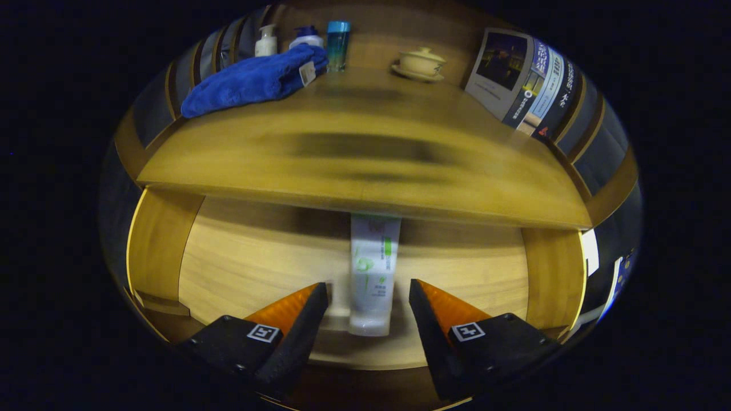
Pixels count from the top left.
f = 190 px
Along the viewing direction, how far away is the point at (280,226) (cm)? Tell me briefly. -> The point at (280,226) is at a depth of 20.6 cm.
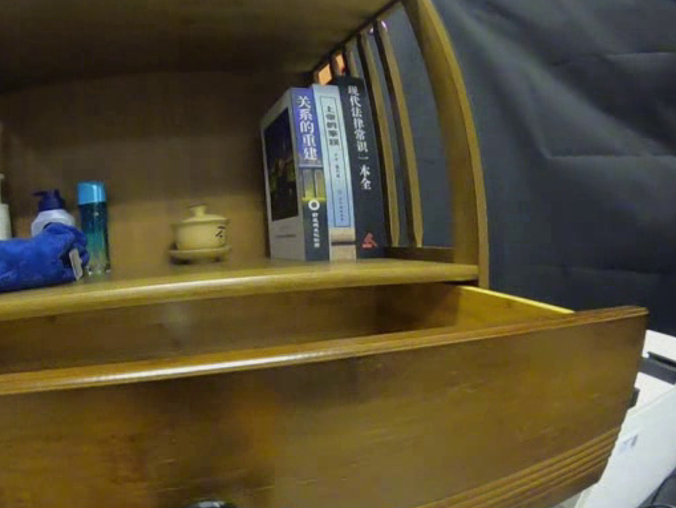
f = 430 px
Along the viewing direction, how far away is the point at (359,466) (cm)? Tell me briefly. -> The point at (359,466) is at a depth of 14.8 cm.
